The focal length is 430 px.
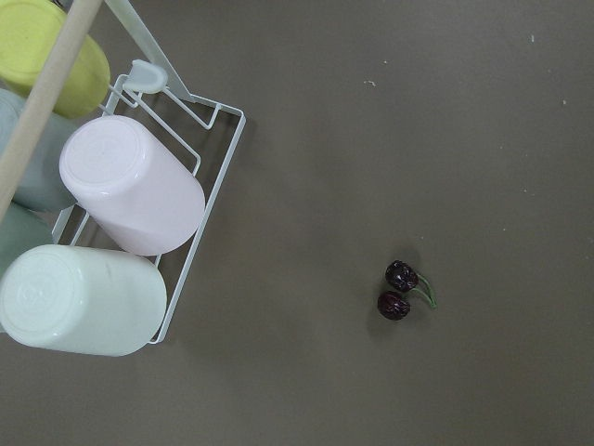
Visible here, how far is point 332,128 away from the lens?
413 millimetres

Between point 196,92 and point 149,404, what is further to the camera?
point 196,92

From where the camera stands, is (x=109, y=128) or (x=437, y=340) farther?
(x=437, y=340)

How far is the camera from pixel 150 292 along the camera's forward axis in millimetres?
293

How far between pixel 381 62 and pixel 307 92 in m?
0.079

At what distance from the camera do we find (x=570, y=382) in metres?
0.366

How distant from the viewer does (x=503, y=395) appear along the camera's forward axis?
0.366m

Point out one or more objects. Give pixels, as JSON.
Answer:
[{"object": "wire cup rack", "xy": [200, 228]}]

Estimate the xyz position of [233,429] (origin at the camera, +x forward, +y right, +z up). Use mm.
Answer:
(370, -55, -175)

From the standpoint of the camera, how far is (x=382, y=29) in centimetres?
43.0

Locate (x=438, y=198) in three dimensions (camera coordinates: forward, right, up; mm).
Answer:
(398, 130, 25)

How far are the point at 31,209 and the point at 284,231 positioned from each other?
202 millimetres

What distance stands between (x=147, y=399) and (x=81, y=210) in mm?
184

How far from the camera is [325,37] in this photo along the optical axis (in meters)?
0.430

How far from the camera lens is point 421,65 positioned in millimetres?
421

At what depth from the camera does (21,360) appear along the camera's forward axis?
1.267 feet

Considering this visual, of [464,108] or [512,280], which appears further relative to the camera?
[464,108]

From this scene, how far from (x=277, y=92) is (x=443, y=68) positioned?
16.3 centimetres
